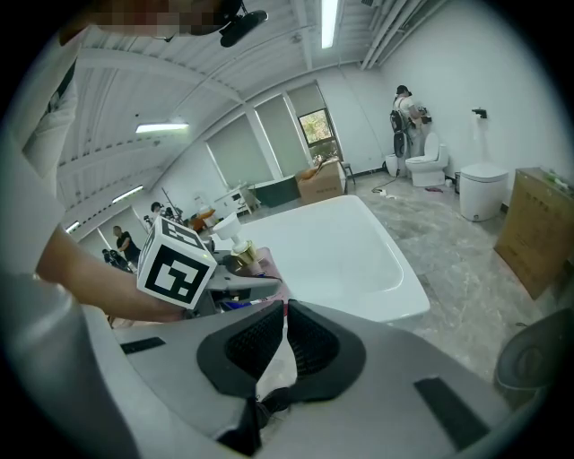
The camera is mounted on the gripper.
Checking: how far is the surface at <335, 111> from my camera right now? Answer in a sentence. In this image, the depth of the surface at <335, 111> is roughly 8.4 feet.
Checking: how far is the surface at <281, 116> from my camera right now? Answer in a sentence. In this image, the depth of the surface at <281, 116> is roughly 9.4 feet.
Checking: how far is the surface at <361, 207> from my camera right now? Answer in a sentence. In this image, the depth of the surface at <361, 207> is roughly 2.1 feet.
